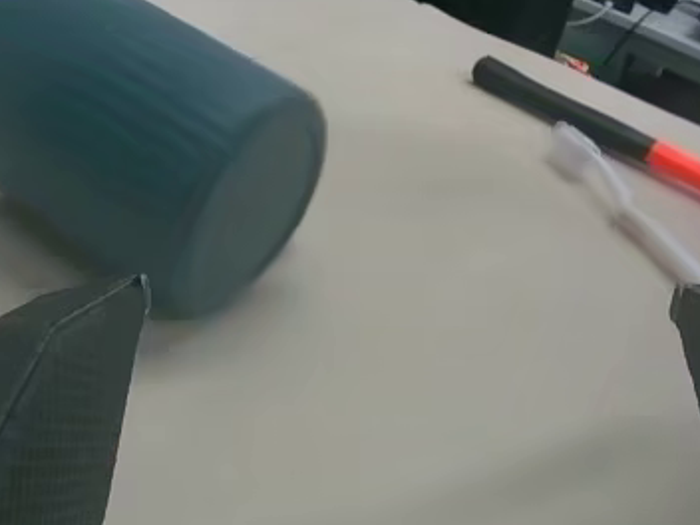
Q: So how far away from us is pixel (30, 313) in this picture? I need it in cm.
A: 7.9 centimeters
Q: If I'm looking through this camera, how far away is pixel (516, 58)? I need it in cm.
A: 64.6 centimeters
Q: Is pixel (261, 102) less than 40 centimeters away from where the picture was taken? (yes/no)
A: yes
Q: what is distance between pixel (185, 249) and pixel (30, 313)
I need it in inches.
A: 5.8 inches
